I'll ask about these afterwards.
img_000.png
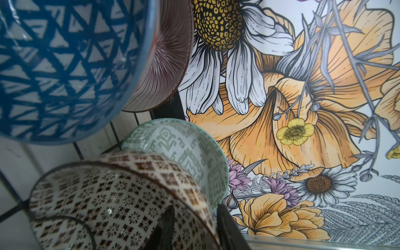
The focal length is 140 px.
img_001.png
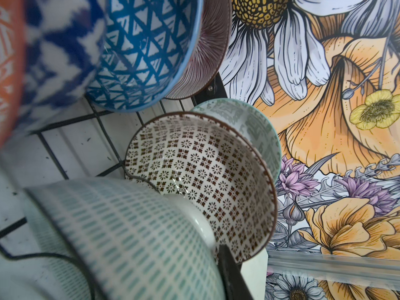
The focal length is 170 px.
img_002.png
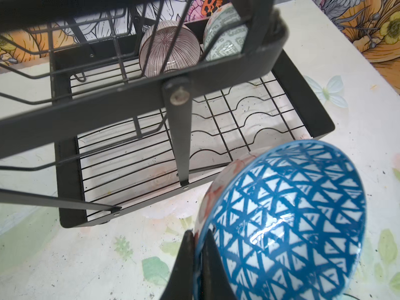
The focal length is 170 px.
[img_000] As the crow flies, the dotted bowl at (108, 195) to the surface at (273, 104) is 29.2cm.
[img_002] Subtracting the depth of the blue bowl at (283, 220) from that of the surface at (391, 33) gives 27.5cm.
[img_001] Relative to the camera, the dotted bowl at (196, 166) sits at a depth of 16.9cm.
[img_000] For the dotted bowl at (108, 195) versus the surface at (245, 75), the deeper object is the surface at (245, 75).
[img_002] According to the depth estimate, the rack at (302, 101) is 30.9cm from the camera.
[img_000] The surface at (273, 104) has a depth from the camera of 27.4cm.
